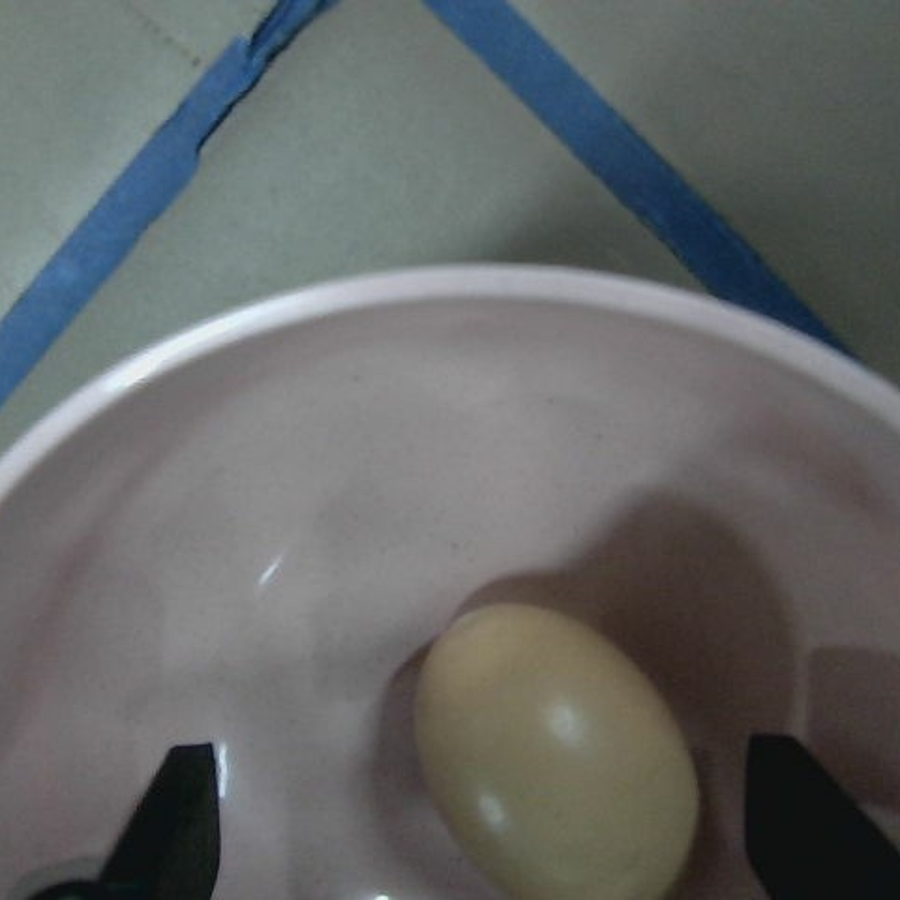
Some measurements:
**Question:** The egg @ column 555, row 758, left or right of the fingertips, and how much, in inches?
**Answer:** right by 0.4in

